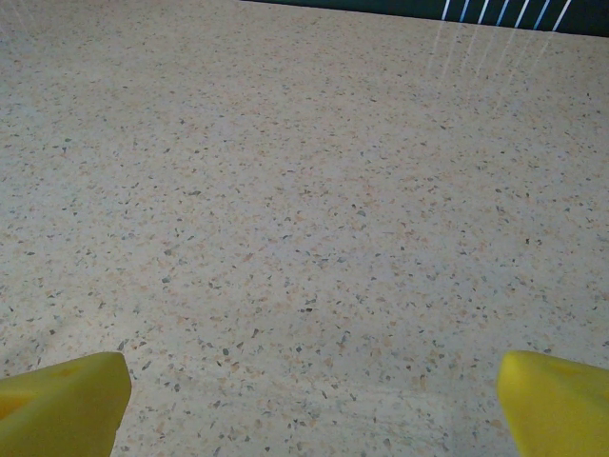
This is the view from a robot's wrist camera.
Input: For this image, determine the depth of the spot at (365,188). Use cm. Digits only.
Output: 23.3
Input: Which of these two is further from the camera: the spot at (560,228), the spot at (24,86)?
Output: spot at (24,86)
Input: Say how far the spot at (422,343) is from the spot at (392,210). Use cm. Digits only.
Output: 8.1
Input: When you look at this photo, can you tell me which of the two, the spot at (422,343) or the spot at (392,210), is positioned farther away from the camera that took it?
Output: spot at (392,210)
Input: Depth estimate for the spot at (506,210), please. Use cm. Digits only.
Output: 22.3
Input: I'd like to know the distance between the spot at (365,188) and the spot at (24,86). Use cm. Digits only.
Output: 28.4
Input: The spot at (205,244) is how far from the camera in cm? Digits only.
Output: 20.4
